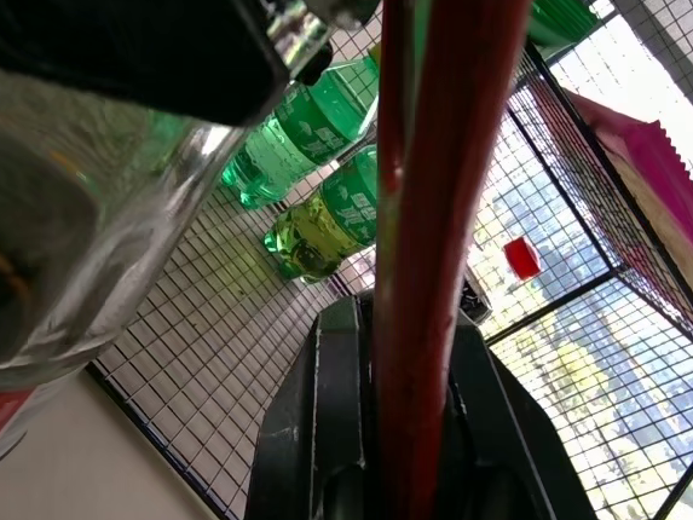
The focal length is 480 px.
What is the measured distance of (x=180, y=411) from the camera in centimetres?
20.5

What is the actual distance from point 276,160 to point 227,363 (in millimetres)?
164

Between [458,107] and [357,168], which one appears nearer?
[458,107]

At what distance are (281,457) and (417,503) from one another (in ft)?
0.059

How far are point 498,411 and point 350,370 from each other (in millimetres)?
21

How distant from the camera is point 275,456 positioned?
6.0 centimetres

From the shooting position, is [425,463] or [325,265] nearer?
[425,463]

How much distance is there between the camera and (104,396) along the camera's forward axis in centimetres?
18.1

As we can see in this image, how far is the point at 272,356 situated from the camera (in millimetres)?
292

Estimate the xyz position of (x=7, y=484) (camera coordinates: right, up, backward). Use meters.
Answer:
(-0.103, -0.068, -0.139)

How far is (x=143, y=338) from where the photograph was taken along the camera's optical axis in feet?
0.692

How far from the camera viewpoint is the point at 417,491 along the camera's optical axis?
59 mm

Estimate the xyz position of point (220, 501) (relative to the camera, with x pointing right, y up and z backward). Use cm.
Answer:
(-5.2, -10.0, -19.5)

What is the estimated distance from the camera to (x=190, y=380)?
8.70 inches

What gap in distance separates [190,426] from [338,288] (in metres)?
0.248

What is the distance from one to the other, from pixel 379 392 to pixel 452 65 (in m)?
0.037

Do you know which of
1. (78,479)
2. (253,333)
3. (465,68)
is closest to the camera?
(465,68)

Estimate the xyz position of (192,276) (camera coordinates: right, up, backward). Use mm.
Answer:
(-88, -9, -270)

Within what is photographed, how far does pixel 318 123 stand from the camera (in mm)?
335

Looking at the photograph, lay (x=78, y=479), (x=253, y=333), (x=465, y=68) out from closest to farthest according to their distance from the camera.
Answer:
(x=465, y=68) → (x=78, y=479) → (x=253, y=333)

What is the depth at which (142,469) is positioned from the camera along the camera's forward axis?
0.583 feet

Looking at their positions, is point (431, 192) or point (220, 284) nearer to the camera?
point (431, 192)

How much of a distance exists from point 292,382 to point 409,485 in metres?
0.021
